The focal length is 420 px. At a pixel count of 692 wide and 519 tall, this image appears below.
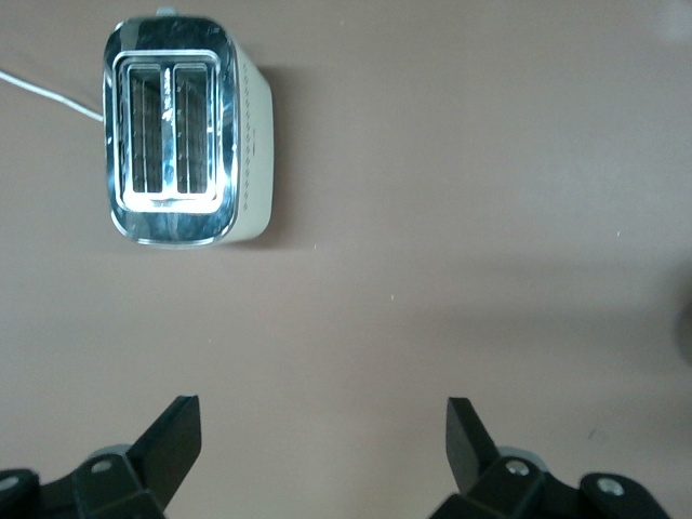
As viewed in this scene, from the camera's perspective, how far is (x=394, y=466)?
2.169ft

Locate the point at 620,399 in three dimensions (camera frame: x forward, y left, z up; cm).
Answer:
(62.7, -40.9, -20.4)

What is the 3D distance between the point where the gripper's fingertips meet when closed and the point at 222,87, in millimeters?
412

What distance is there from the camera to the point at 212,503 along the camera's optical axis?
2.259ft

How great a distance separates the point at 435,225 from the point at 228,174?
30.6 centimetres

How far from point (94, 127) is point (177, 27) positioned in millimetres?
286

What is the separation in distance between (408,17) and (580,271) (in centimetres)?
44.6

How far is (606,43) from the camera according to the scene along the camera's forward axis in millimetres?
581

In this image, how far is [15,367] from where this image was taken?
68.8 cm

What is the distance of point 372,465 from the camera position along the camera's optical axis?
0.663m

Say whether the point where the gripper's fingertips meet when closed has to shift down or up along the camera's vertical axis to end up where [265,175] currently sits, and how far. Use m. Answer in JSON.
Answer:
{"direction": "up", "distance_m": 0.183}

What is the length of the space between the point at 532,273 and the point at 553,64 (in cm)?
29.8

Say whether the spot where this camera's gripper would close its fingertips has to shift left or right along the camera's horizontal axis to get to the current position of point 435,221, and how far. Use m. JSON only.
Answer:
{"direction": "right", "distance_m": 0.137}

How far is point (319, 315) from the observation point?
2.120 ft

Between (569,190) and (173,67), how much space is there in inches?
21.46

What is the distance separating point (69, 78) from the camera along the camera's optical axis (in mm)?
636

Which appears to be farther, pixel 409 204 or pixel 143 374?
pixel 143 374

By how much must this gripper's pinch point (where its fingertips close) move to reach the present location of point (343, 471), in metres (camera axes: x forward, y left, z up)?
(0.504, -0.001, -0.271)

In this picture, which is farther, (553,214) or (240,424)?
(240,424)

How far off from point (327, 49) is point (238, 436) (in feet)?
2.013

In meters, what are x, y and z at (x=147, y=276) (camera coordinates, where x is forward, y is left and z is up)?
(0.659, 0.319, -0.019)

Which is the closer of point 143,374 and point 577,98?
point 577,98

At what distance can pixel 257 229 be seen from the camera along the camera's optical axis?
1.915 feet

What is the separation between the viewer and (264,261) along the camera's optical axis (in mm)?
644

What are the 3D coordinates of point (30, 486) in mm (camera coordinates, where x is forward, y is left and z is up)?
(105, 80, -56)
